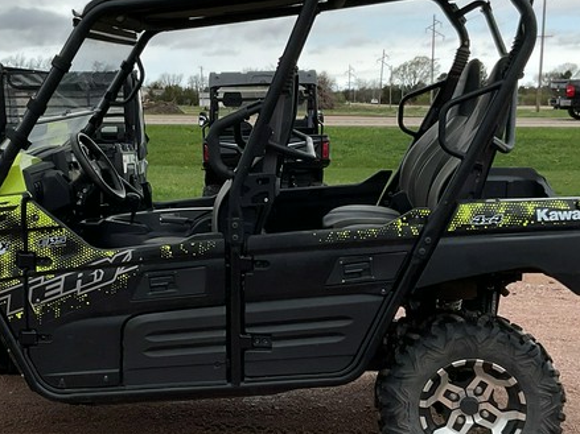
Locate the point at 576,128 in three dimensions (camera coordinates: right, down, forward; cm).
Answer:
(950, -293, 3093)

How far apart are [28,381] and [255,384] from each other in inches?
38.0

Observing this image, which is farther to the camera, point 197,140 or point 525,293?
point 197,140

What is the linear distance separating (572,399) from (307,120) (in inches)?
401

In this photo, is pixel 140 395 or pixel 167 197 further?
pixel 167 197

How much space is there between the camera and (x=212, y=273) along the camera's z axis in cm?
364

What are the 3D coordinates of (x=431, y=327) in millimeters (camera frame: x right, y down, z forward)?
(582, 461, 3762)

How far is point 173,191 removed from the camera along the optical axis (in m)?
15.3

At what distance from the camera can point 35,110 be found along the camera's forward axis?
3.57 metres

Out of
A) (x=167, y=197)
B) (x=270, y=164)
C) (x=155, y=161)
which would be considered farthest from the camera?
(x=155, y=161)

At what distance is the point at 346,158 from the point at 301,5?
21244 mm

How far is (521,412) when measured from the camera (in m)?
3.73

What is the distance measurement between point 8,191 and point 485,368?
6.91 ft

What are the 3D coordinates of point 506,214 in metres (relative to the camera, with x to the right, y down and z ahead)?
(0.87, -0.01, 3.73)

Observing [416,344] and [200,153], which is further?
[200,153]

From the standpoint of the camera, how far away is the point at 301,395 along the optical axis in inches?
193

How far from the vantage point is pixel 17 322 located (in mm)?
3661

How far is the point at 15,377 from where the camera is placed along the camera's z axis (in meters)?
4.98

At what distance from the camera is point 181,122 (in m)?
36.7

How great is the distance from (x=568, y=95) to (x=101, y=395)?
3237 centimetres

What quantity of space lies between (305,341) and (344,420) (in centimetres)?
99

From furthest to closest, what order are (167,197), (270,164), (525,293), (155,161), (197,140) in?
(197,140) > (155,161) > (167,197) > (525,293) > (270,164)

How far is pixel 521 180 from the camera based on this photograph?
164 inches
